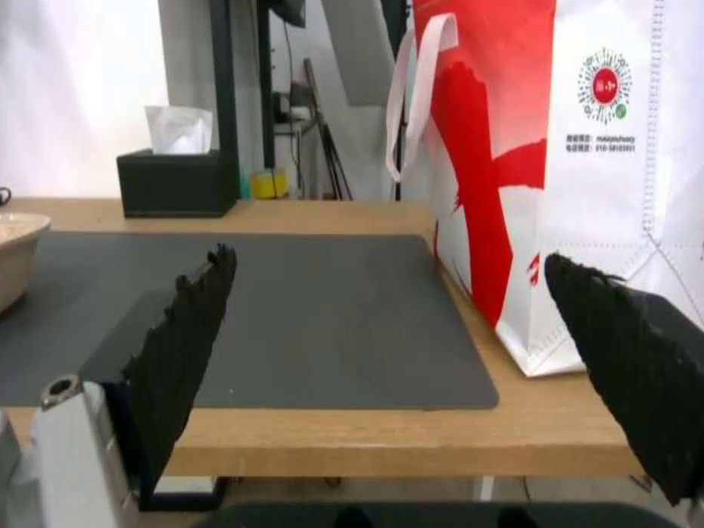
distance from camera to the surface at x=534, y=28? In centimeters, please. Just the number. 29.8
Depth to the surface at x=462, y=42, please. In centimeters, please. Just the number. 33.9
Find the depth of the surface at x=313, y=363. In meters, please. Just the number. 0.357
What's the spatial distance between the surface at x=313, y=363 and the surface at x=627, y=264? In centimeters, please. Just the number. 28.9
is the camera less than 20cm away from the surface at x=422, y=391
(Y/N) N.
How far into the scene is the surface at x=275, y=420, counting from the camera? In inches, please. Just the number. 11.7
